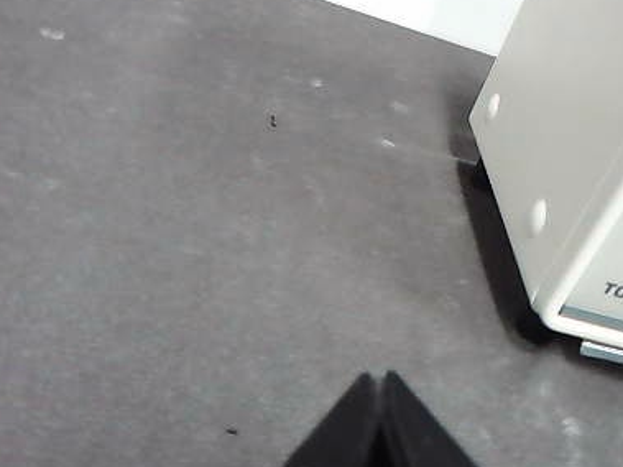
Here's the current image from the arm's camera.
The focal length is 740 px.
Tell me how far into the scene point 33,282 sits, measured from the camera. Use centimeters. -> Around 30 centimeters.
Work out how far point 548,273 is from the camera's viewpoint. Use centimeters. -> Around 33 centimeters.
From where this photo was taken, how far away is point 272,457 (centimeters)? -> Around 27 centimeters.
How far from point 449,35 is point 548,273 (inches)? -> Around 17 inches.
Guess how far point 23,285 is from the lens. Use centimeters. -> Around 30 centimeters.
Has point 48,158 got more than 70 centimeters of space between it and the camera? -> No.
